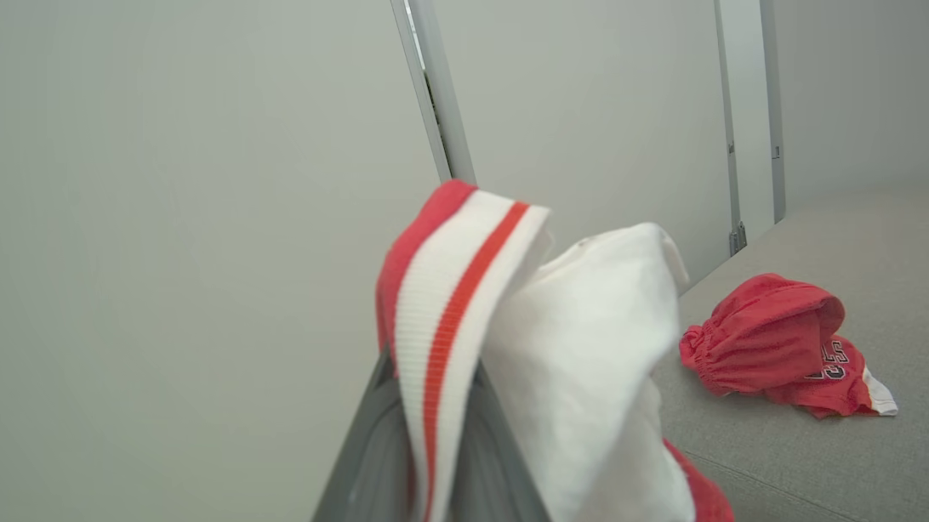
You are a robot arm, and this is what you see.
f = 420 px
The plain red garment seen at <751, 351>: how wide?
about 15.3 centimetres
